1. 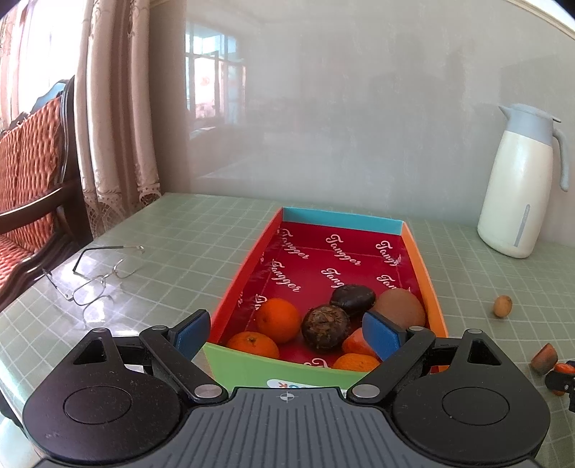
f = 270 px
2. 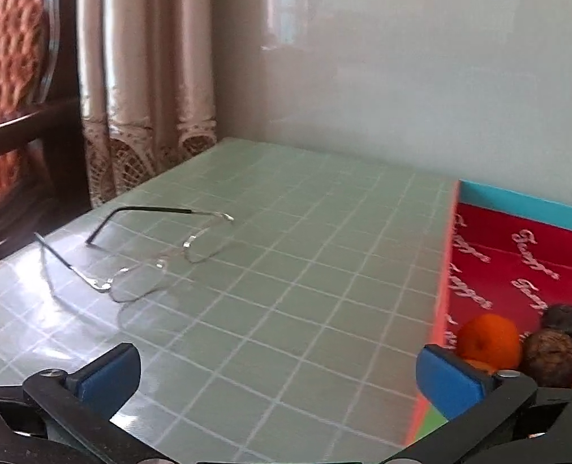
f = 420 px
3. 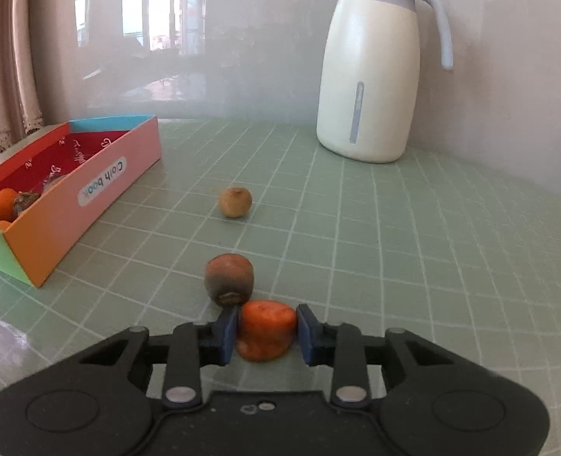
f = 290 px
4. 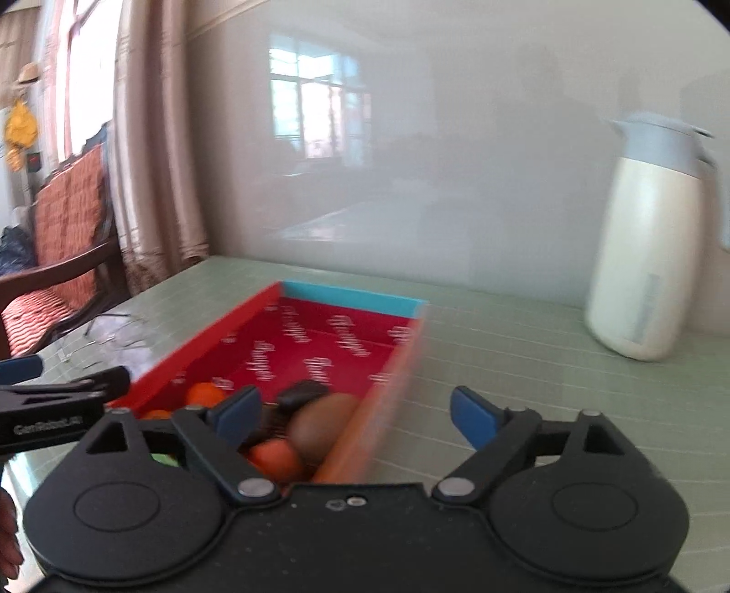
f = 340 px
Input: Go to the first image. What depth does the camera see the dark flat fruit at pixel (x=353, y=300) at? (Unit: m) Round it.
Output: It's 0.24 meters away.
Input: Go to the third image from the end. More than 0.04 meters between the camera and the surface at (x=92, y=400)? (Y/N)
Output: Y
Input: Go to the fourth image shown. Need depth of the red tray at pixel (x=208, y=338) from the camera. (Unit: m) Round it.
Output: 0.29 meters, roughly.
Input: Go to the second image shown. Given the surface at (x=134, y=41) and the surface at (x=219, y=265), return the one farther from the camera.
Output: The surface at (x=134, y=41) is more distant.
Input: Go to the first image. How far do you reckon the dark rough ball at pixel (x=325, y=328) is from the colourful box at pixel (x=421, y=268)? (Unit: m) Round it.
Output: Straight line: 0.11 meters.
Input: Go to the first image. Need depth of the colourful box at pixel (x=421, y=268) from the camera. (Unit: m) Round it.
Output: 0.24 meters.
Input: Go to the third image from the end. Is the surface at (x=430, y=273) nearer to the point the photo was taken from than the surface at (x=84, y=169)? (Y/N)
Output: Y
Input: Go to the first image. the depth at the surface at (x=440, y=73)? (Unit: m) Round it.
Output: It's 0.36 meters away.
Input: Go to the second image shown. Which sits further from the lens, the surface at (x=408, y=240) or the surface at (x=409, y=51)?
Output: The surface at (x=409, y=51) lies farther out.
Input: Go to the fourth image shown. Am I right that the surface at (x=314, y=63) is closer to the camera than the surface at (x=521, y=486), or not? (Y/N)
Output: N
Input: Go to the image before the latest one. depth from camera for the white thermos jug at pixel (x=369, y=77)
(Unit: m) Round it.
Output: Roughly 0.29 meters from the viewpoint.
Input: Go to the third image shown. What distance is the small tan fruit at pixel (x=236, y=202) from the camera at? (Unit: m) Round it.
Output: Around 0.23 meters.
